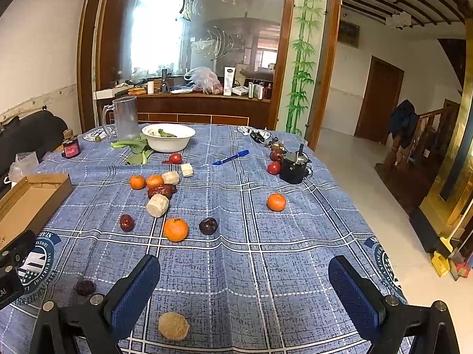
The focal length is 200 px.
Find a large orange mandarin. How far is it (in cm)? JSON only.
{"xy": [176, 230], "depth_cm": 26.7}
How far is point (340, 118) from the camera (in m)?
3.908
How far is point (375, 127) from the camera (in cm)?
389.2
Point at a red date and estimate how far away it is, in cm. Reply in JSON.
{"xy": [127, 222], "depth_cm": 27.4}
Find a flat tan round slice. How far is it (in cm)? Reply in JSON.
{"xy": [173, 325], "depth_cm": 15.8}
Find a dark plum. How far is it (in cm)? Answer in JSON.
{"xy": [208, 226], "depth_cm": 29.0}
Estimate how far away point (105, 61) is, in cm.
94.3
